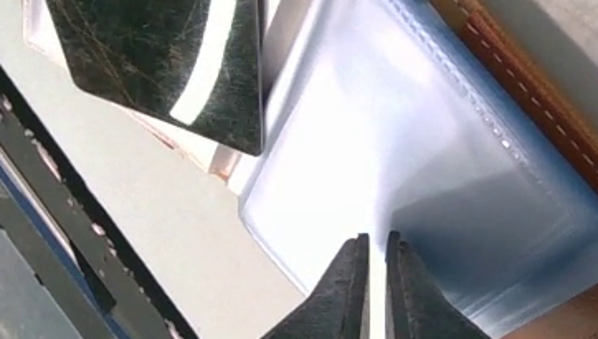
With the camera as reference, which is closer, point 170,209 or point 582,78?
point 582,78

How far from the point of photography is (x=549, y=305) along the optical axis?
0.123m

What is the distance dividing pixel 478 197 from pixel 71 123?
18.6cm

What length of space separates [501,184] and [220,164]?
3.72 inches

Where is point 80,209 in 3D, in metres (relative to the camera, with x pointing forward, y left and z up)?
(0.307, 0.089, -0.016)

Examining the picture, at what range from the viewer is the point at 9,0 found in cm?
25.5

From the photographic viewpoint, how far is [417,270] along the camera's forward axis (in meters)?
0.120

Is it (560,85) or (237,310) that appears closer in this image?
(560,85)

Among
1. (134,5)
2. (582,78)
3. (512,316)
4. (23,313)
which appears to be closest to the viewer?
(582,78)

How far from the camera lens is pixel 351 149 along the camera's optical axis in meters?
0.143

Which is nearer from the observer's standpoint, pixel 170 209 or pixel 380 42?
pixel 380 42

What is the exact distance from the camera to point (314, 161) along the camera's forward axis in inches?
6.02

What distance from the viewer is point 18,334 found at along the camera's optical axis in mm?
538

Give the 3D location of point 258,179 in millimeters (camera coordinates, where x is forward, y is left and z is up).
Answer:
(172, 9, -2)

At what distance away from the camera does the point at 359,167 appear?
0.471 feet

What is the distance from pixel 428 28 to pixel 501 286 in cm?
4.9

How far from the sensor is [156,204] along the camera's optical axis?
252 millimetres

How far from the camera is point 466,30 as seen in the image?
11.3 centimetres

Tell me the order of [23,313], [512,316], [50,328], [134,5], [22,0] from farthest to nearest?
[23,313] > [50,328] > [22,0] > [134,5] > [512,316]

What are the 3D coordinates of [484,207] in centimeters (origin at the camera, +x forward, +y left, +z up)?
(12.4, -3.3, -0.7)

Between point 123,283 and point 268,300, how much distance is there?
110 mm

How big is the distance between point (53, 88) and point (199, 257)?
3.17 inches
